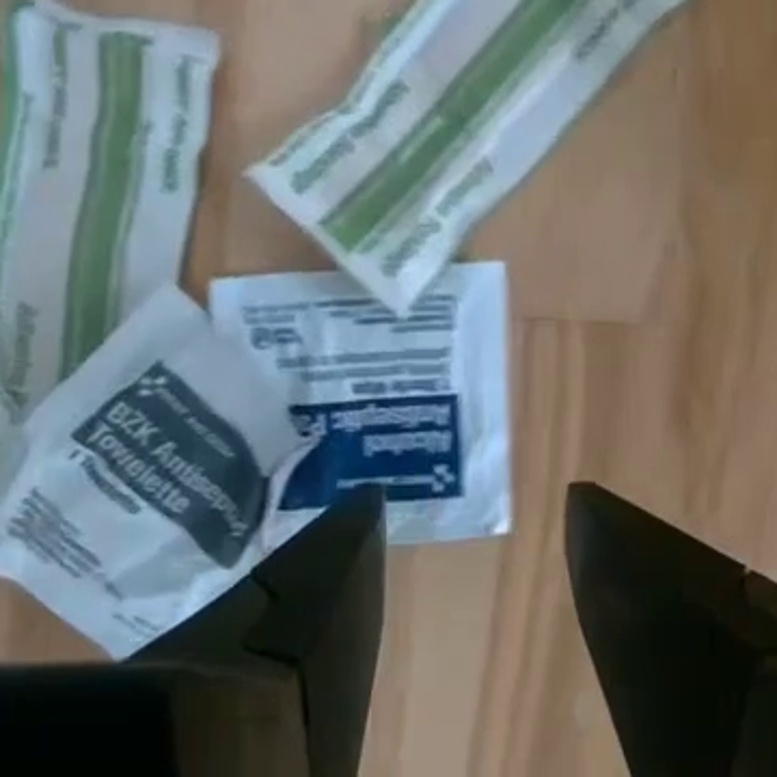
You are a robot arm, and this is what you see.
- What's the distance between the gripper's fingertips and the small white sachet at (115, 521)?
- around 0.063 meters
